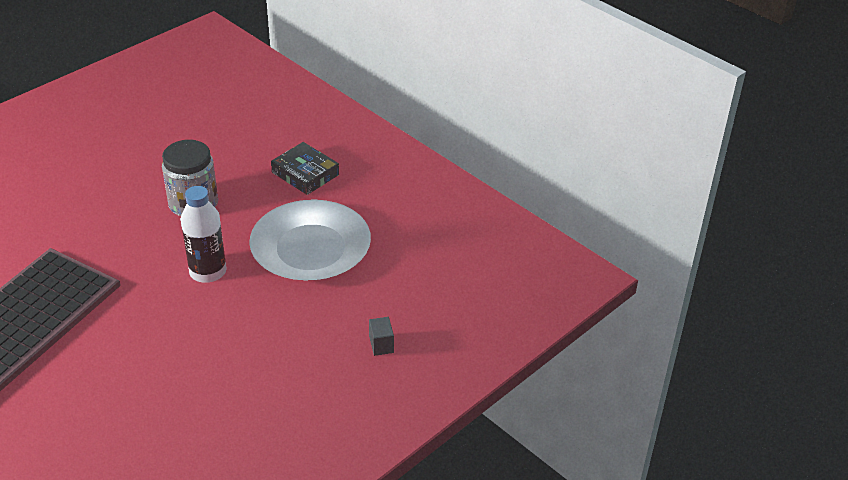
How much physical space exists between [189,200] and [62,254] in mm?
237

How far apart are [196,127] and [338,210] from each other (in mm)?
335

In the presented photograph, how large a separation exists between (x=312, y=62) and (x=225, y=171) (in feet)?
1.68

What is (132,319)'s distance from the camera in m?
1.56

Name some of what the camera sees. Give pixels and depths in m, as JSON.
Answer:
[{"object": "bottle", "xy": [202, 236], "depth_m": 1.557}, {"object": "block", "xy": [381, 336], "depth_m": 1.496}]

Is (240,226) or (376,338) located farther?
(240,226)

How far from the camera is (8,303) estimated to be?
155.3cm

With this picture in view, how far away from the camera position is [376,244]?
1.68 meters

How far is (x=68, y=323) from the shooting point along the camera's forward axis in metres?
1.53

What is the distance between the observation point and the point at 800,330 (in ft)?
8.52

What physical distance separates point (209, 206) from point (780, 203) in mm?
1831

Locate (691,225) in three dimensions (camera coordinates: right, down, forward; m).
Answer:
(0.396, -0.021, 1.695)

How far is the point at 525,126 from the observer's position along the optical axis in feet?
6.12

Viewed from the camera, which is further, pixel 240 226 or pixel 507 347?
pixel 240 226

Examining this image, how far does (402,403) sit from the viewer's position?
1.46 metres

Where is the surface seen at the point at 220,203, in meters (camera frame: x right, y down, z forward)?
(-0.310, -0.056, 1.744)

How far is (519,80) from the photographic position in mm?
1824

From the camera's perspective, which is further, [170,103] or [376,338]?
[170,103]
